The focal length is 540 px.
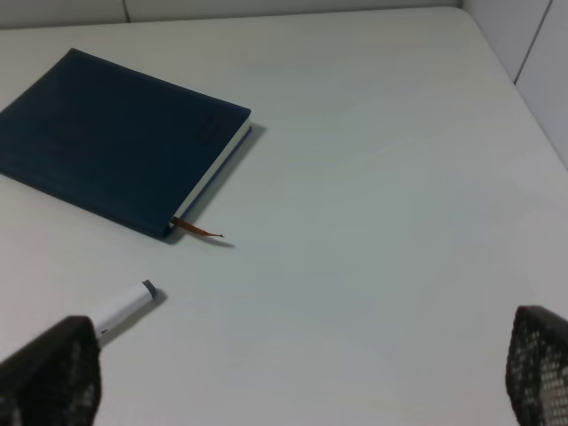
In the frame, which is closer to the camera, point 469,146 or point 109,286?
point 109,286

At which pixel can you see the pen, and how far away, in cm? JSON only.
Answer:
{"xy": [129, 306], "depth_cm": 39.5}

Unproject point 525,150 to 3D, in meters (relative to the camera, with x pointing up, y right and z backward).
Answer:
(0.061, 0.232, -0.528)

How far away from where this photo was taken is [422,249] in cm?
44.8

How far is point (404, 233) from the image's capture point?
458 millimetres

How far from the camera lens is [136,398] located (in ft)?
1.19

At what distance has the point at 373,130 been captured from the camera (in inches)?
21.30

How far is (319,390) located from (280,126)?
10.67 inches

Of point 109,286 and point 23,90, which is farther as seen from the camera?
point 23,90

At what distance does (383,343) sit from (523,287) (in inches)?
4.92

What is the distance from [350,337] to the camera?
1.297ft

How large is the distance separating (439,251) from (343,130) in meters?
0.16

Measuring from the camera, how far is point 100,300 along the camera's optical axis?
410 millimetres

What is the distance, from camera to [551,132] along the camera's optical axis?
0.53 m

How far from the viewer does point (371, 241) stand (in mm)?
452

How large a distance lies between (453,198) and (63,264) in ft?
1.10

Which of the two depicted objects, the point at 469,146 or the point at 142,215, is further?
the point at 469,146

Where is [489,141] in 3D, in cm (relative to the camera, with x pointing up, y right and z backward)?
(7.1, 20.0, -53.5)
